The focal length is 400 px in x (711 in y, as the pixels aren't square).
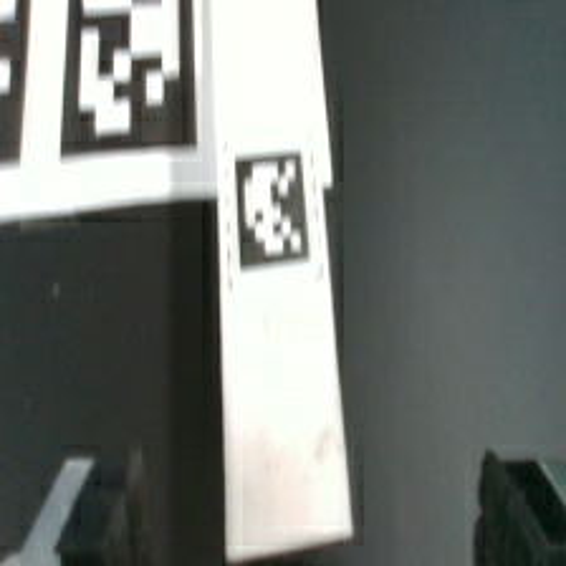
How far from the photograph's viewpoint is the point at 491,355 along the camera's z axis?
14.5cm

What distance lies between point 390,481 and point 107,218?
109 millimetres

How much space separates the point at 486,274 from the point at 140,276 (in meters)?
0.13

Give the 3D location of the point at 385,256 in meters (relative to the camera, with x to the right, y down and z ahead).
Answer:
(0.037, -0.005, 0.149)

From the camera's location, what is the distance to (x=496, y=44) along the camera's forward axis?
17.6 centimetres

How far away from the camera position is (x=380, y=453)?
134 millimetres

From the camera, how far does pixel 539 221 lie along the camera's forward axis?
0.16 m

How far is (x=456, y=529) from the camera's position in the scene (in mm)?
131

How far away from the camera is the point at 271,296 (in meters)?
0.11

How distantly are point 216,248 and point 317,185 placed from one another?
0.142 ft

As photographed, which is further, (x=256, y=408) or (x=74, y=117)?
(x=74, y=117)

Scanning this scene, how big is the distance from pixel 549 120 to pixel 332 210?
0.10 metres

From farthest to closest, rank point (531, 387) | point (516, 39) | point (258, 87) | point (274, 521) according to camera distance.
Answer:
point (516, 39)
point (531, 387)
point (258, 87)
point (274, 521)

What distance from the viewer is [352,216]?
15.1 cm

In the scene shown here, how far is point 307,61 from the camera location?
126 millimetres

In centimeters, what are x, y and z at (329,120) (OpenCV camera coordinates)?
(1.7, -3.6, 15.9)

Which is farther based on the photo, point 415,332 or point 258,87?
point 415,332
